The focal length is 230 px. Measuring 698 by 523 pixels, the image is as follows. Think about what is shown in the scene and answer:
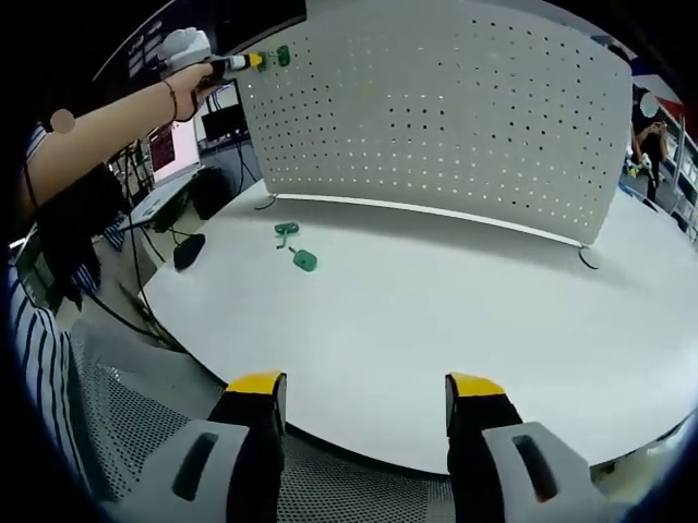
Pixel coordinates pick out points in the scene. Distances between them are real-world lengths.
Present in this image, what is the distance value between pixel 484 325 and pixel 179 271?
1.743ft

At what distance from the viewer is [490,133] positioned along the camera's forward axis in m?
0.253

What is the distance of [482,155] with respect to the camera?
0.925ft

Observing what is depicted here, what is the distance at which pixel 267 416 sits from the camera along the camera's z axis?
0.066m

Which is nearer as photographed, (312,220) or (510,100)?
(510,100)

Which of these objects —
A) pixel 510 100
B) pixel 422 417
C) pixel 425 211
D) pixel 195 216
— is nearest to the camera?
pixel 422 417

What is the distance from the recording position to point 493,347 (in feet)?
0.671

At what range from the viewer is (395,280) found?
288mm

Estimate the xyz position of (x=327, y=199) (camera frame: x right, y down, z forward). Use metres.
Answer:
(-0.074, -0.141, 0.463)

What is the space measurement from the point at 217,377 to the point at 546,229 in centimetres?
53.9

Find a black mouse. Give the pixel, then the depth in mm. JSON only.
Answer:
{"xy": [189, 250], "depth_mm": 376}

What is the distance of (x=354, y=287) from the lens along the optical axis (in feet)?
0.945

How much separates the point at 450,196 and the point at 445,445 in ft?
1.152

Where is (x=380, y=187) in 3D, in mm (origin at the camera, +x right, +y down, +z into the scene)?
(31, -144, 398)

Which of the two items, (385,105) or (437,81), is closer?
(437,81)

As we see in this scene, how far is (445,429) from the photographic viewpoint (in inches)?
6.13

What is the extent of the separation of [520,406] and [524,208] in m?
0.300

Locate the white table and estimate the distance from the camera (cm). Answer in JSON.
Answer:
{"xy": [436, 327], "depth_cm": 23.4}

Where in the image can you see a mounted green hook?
(285, 56)

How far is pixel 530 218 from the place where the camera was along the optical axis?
12.18 inches
